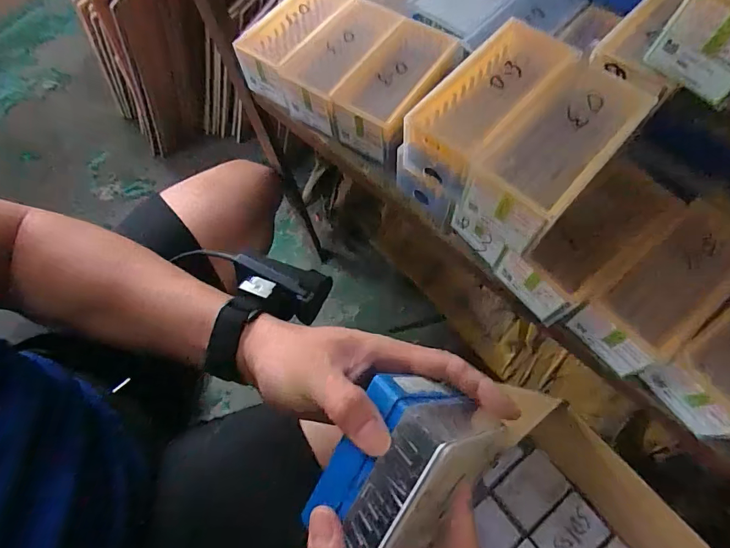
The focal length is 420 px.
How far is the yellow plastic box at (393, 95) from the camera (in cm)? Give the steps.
Edges: (432, 27), (351, 149)
Real span ≈ 13.5 cm
Span in pixels = √((432 - 351)² + (149 - 27)²) = 146 px
Depth = focal length · real span / span in pixels = 420 · 13.5 / 146 = 38.8 cm
